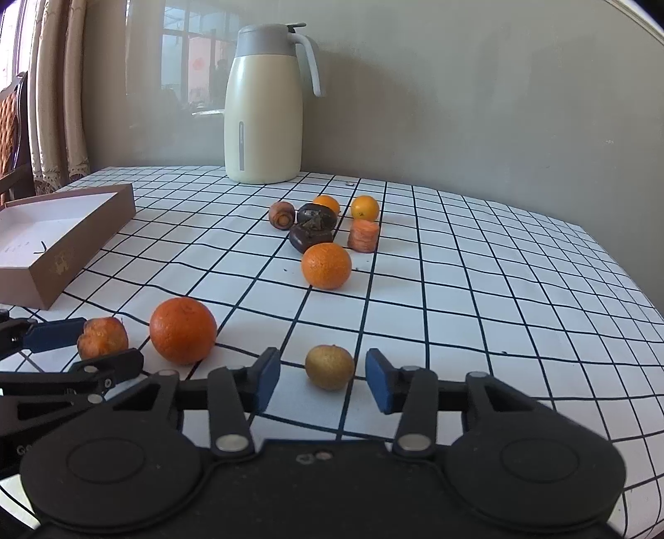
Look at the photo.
the small yellow-green fruit_width: 3 cm
the small yellow-green fruit range from camera: 16 cm
